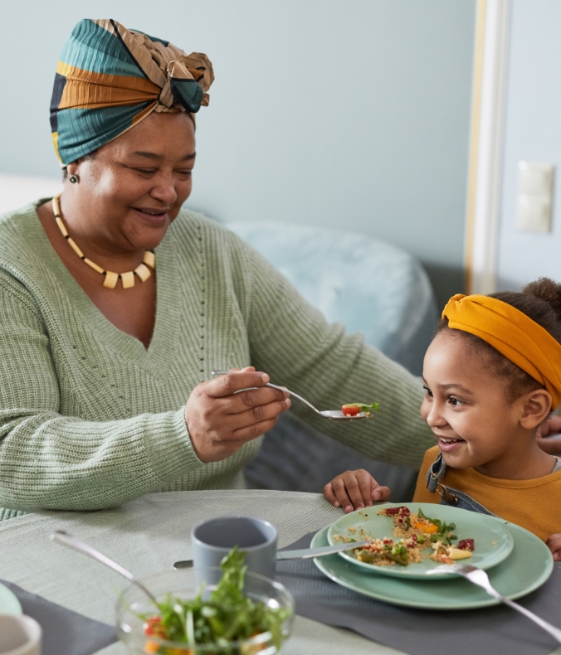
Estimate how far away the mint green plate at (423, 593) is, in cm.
83.6
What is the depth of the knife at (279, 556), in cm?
86.9
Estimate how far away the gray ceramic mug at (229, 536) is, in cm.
79.3
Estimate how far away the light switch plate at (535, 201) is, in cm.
185.4
